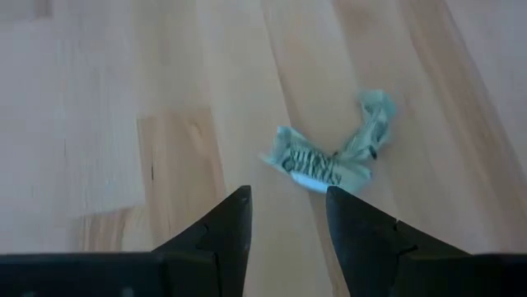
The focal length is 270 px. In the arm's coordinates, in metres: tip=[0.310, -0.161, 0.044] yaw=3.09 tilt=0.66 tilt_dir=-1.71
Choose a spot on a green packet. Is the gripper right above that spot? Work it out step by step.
Green packet: at (319, 170)
Going straight down, the gripper lands at: (280, 206)
Offset right in the image ≈ 0.019 m
Offset up in the image ≈ 0.018 m
Image right, in the arm's axes = (cos(yaw), sin(yaw)) = (cos(3.09), sin(3.09)) = (-0.999, 0.052)
Image up, in the arm's axes = (-sin(yaw), cos(yaw)) = (-0.052, -0.999)
Move = offset right · image right + offset up · image up = 0.019 · (-0.999, 0.052) + 0.018 · (-0.052, -0.999) = (-0.020, -0.017) m
New position = tip + move = (0.310, -0.161) + (-0.020, -0.017) = (0.290, -0.178) m
Length of the move = √((-0.020)² + (-0.017)²) = 0.026 m
Lined up (within 0.02 m)? 0.026 ≥ 0.02, so no
